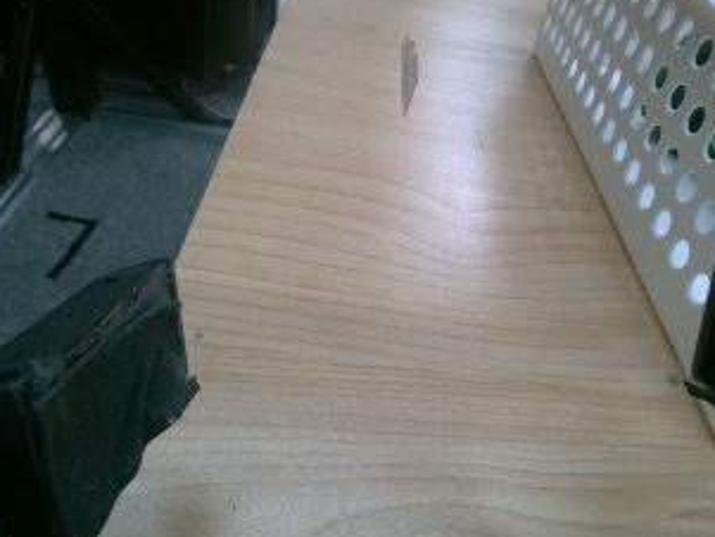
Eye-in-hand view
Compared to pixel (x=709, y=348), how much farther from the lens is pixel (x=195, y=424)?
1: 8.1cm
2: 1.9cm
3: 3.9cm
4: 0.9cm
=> 3
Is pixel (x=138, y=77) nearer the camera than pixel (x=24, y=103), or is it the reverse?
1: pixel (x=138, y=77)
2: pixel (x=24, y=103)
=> 2
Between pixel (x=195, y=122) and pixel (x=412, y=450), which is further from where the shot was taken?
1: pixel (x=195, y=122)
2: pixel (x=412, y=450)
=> 1
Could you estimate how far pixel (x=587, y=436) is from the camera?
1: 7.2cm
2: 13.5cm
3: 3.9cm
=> 2
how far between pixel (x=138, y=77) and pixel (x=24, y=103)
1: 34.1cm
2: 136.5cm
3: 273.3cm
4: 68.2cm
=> 1
